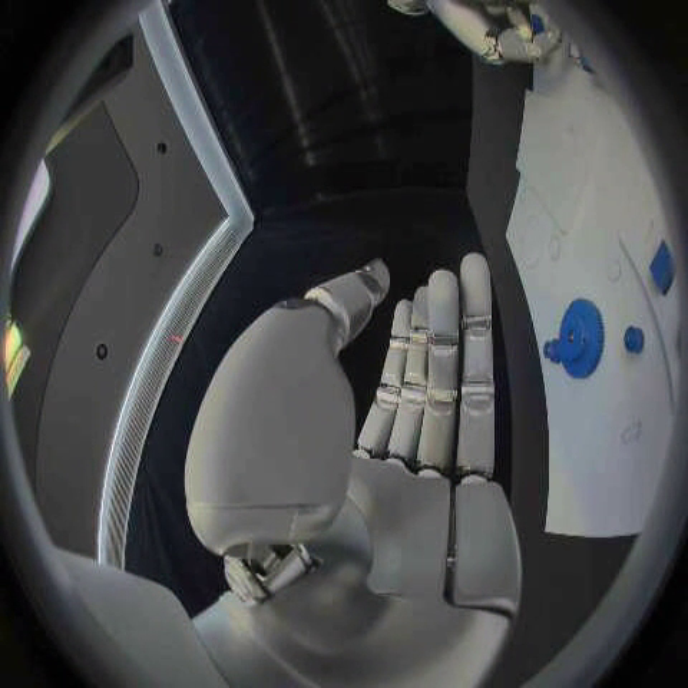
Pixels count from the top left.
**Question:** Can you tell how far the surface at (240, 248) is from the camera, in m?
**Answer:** 1.222 m from the camera.

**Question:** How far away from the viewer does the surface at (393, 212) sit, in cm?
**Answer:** Its depth is about 83.8 cm.

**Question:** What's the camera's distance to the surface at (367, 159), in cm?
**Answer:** The camera is 82.9 cm from the surface at (367, 159).

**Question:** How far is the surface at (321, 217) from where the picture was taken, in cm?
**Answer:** Its depth is about 101.2 cm.

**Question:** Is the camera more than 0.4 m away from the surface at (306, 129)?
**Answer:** Yes.

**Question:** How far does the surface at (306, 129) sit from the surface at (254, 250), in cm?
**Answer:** 66.8 cm

